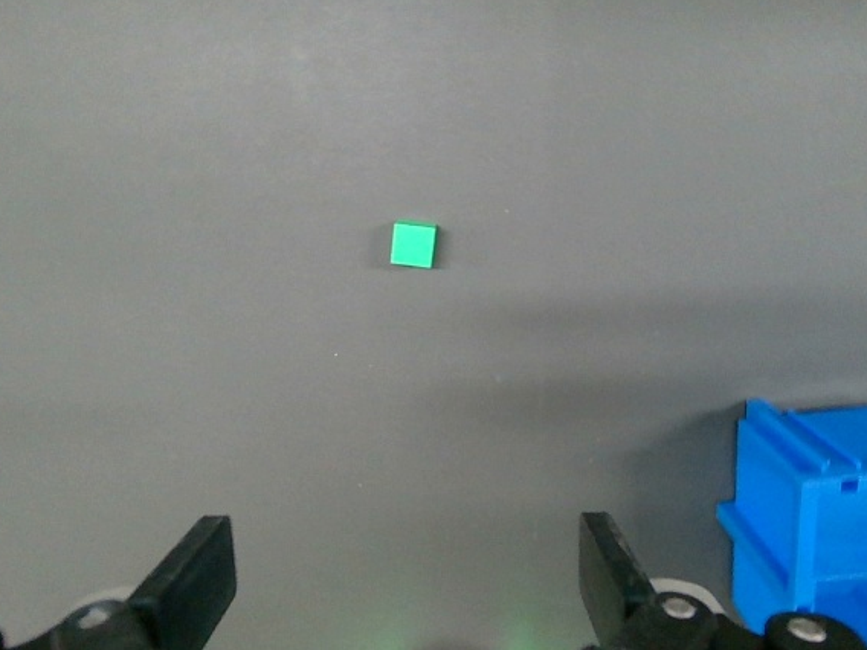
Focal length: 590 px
> how far in front of the tool tip is the green cube seen at (x=415, y=238), along the approach
[m] No need to be exact. Format: JSON
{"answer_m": 0.37}
